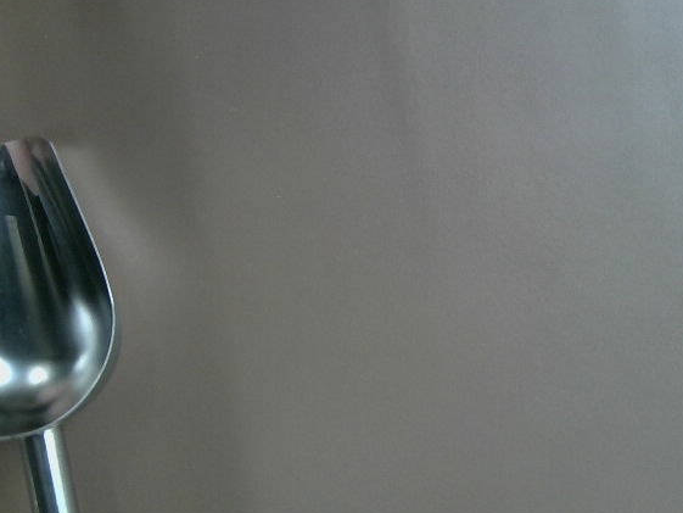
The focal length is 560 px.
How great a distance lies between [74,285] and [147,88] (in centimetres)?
10.9

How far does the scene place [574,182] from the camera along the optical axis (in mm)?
310

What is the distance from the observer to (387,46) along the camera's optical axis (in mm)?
302

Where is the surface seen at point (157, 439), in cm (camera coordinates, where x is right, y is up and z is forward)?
(-9.9, -9.8, 30.5)

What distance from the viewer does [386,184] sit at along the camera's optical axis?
30.5 centimetres

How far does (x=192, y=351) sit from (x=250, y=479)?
7.6 cm

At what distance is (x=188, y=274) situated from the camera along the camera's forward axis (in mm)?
302

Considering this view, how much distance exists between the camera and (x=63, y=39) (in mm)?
294

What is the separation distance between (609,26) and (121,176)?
27.8 cm

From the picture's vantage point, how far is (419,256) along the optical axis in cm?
30.8

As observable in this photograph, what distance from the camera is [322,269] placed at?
1.002 feet

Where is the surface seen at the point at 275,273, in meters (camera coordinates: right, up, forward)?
(-0.036, -0.009, 0.304)

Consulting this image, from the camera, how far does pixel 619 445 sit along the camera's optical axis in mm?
317

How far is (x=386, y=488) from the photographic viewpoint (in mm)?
312

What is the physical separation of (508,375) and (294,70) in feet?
0.669

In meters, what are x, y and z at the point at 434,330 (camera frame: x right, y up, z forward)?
(0.051, -0.041, 0.310)

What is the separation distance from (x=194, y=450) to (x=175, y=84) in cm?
19.6

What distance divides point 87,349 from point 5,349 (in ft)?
0.129
